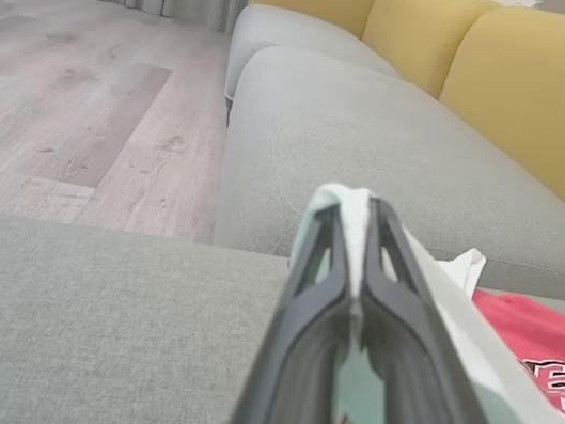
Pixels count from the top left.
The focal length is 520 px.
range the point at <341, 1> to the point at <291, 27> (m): 0.84
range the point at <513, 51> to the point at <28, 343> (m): 1.28
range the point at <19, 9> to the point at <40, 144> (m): 1.56
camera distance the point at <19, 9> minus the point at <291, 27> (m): 0.61
